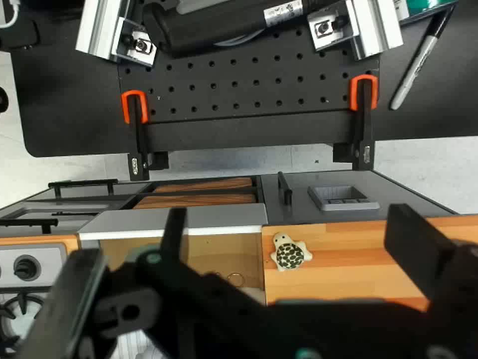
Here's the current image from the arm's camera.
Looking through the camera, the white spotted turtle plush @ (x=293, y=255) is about 61.1 centimeters away.
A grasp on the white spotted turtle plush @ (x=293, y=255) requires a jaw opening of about 5.9 centimeters.
